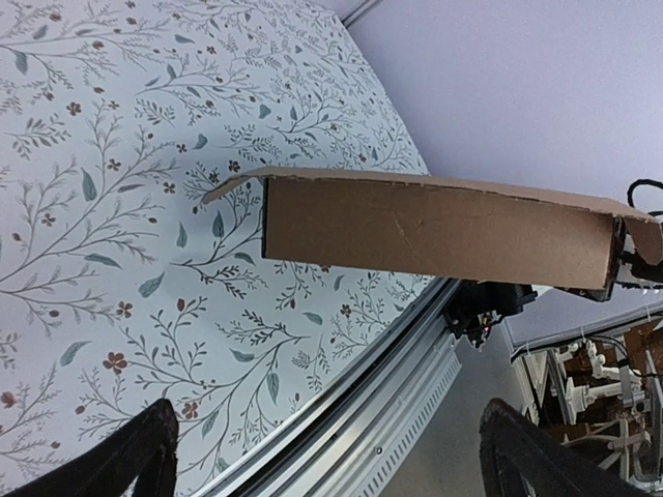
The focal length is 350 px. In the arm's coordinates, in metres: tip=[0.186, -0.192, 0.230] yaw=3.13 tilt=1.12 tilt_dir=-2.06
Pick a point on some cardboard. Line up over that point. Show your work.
Cardboard: at (385, 222)
Spot straight below the gripper: (135, 404)
Gap right in the image ~ 0.087 m
Gap up in the image ~ 0.123 m
Image right, in the arm's axes = (cos(yaw), sin(yaw)) = (cos(3.13), sin(3.13)) = (-1.000, 0.012)
Image up, in the arm's axes = (-sin(yaw), cos(yaw)) = (-0.012, -1.000)
Move = gap right * image right + gap up * image up = 0.087 * (-1.000, 0.012) + 0.123 * (-0.012, -1.000) = (-0.088, -0.122) m
New position = tip + move = (0.186, -0.192) + (-0.088, -0.122) = (0.098, -0.314) m
Distance to move = sqrt((-0.088)**2 + (-0.122)**2) = 0.150 m
Lined up already (within 0.02 m)? 0.150 >= 0.02, so no
